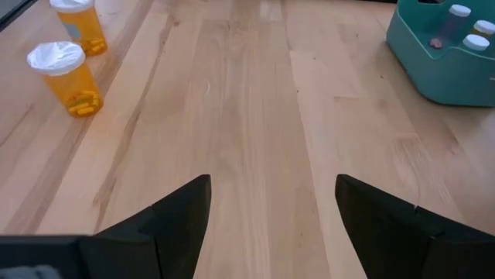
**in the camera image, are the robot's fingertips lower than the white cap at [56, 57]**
Yes.

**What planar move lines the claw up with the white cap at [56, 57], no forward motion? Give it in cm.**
Just 18.9 cm to the left and 4.7 cm up.

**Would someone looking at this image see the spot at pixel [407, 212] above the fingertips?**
No.

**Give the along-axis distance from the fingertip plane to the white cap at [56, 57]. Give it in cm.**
About 14.5 cm along the axis.

